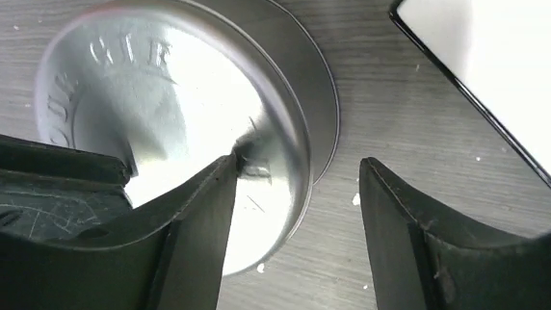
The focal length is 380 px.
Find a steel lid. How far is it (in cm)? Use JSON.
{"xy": [152, 83], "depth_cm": 14.8}
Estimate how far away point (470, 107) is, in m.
0.169
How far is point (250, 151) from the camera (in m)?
0.145
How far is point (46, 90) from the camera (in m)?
0.168
